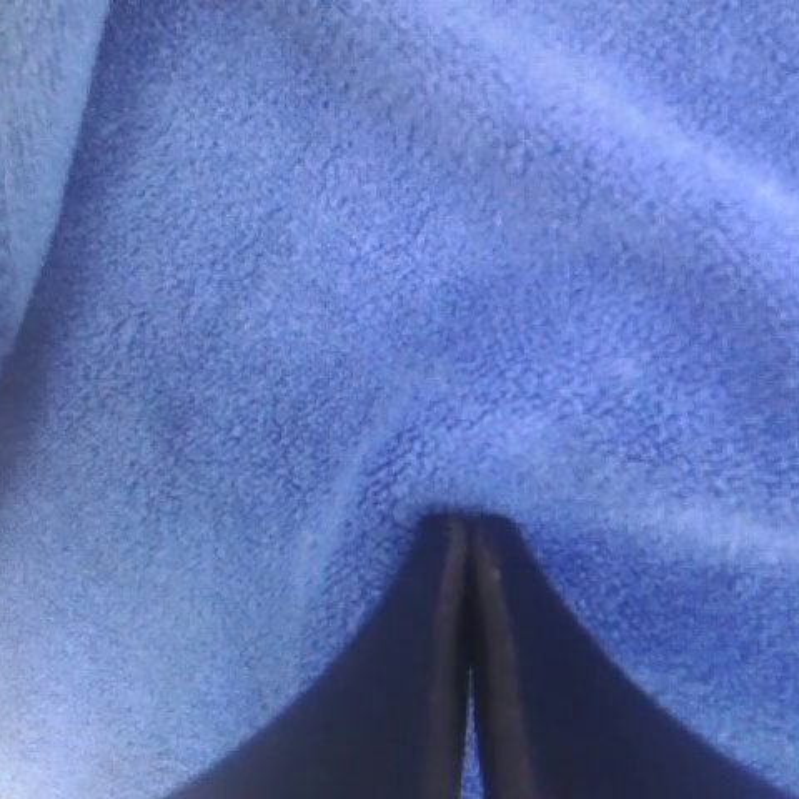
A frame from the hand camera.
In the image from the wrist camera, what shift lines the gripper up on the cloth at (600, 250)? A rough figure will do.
2 centimeters right, 5 centimeters up

